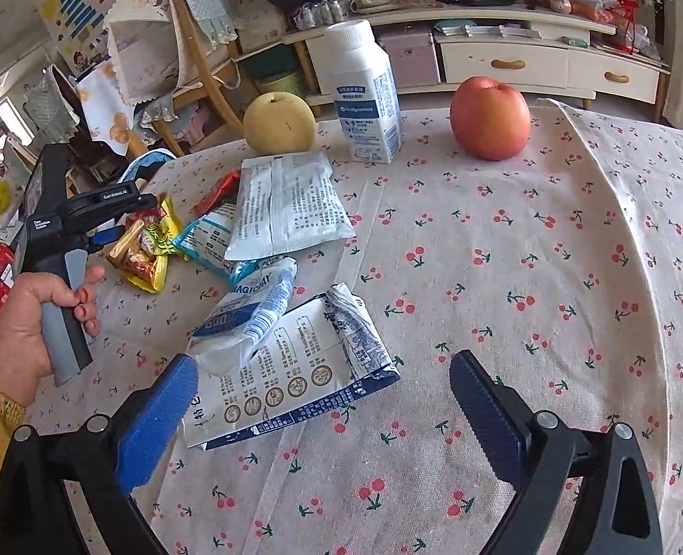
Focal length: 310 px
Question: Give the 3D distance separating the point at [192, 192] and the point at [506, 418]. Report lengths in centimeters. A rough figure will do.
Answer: 41 centimeters

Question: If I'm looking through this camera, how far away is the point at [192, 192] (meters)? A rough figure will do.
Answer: 0.37 meters

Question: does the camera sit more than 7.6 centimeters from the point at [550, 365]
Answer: Yes

